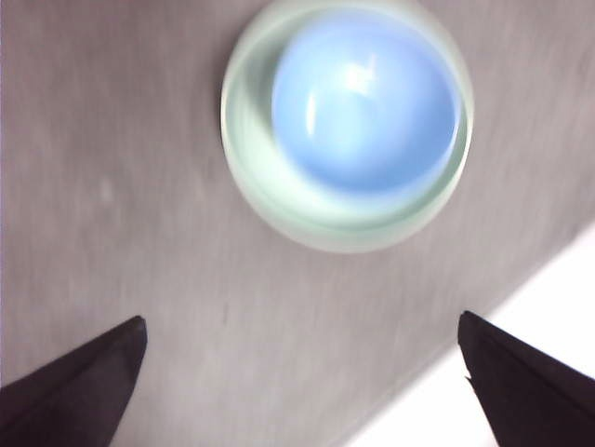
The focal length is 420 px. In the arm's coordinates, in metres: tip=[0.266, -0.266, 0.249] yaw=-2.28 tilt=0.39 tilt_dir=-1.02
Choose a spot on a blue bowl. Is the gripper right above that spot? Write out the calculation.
Blue bowl: pixel (366, 111)
Where the gripper would land: (272, 264)
Offset right in the picture ≈ 0.080 m
Offset up in the picture ≈ 0.127 m
Picture right, in the arm's axes = (cos(yaw), sin(yaw)) = (cos(-2.28), sin(-2.28)) = (-0.651, -0.759)
Picture up, in the arm's axes = (-sin(yaw), cos(yaw)) = (0.759, -0.651)
Move = offset right × picture right + offset up × picture up = 0.080 × (-0.651, -0.759) + 0.127 × (0.759, -0.651) = (0.044, -0.143) m
Goal = tip + move = (0.266, -0.266) + (0.044, -0.143) = (0.310, -0.409) m
Distance to move = √(0.044² + (-0.143)²) = 0.150 m
Lined up (within 0.02 m)? 0.150 ≥ 0.02, so no
